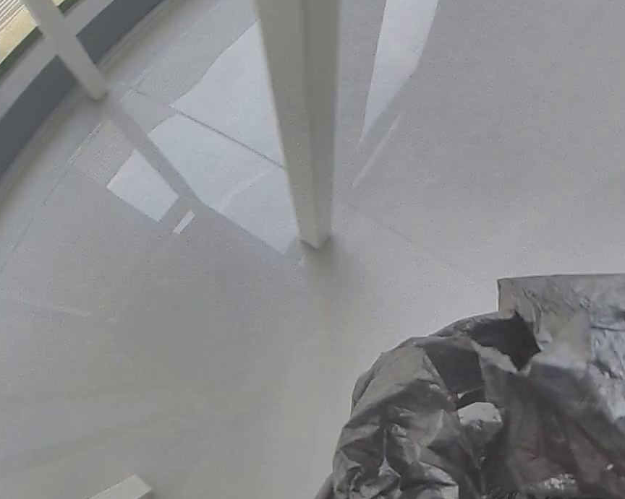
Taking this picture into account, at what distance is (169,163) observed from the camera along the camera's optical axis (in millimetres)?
444

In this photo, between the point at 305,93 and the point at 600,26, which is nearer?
the point at 305,93

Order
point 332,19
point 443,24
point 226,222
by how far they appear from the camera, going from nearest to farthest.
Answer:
point 332,19
point 226,222
point 443,24

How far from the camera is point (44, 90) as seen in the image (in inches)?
17.23

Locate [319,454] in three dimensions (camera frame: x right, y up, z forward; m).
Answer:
(0.004, -0.206, 0.345)

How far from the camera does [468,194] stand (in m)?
0.424

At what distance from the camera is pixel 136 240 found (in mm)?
416

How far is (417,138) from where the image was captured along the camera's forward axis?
44.7cm

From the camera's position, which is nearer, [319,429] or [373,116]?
[319,429]

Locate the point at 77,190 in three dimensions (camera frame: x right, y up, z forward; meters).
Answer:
(-0.299, 0.078, 0.438)

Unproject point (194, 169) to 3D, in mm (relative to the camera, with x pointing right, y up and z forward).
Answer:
(-142, 96, 440)

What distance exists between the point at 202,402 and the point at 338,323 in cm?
16.4

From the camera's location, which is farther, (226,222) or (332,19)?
(226,222)

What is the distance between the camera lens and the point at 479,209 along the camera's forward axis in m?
0.417

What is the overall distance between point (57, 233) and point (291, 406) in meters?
0.351

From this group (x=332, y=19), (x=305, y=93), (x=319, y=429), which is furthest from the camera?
(x=319, y=429)

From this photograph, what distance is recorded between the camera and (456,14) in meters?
0.515

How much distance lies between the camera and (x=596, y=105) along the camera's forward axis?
1.523 feet

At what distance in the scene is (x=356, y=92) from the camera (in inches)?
18.47

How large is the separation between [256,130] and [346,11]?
251 mm

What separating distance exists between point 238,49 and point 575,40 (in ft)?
1.819

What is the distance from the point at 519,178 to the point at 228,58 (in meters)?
0.421

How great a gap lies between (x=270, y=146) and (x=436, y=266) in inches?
9.46
